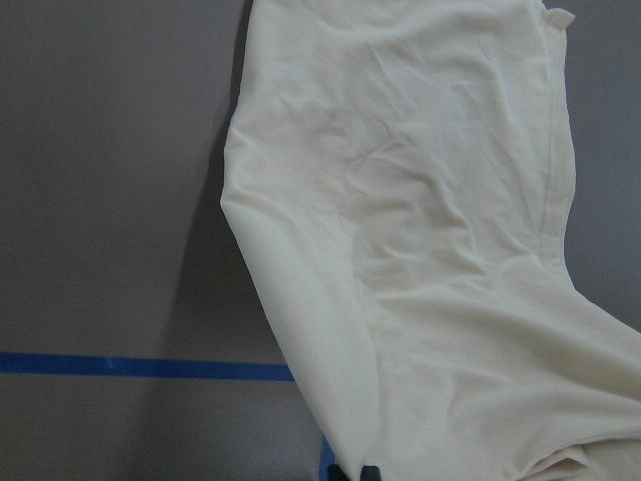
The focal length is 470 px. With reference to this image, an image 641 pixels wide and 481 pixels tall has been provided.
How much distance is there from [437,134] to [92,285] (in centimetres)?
24.7

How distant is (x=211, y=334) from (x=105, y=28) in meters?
0.186

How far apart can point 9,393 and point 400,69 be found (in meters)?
0.303

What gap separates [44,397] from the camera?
0.788ft

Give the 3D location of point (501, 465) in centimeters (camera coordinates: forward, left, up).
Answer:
(26.0, -10.1, -12.4)

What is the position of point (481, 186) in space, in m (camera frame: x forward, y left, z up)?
(0.360, -0.124, 0.044)

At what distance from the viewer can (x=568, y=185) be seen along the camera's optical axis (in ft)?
1.320

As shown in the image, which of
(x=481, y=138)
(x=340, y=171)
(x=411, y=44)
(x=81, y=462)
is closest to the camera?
(x=81, y=462)

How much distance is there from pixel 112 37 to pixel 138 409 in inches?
8.29

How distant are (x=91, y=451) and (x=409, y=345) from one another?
0.611ft

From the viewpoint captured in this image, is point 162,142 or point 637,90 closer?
point 162,142

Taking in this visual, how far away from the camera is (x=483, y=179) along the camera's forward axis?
36.2 cm

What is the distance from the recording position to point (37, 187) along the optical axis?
0.246 m

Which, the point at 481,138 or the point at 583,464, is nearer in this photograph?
the point at 583,464

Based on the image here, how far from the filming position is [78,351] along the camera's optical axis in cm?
24.9

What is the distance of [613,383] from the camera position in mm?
272

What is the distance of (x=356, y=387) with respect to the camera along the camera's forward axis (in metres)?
0.166

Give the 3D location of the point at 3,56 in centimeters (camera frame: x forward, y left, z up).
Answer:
(24.2, 16.6, 9.8)

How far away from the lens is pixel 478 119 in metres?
0.361

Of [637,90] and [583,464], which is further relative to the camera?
[637,90]

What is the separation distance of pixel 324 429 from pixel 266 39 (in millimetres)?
236

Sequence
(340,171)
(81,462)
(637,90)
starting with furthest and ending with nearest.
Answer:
(637,90), (340,171), (81,462)

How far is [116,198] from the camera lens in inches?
10.31
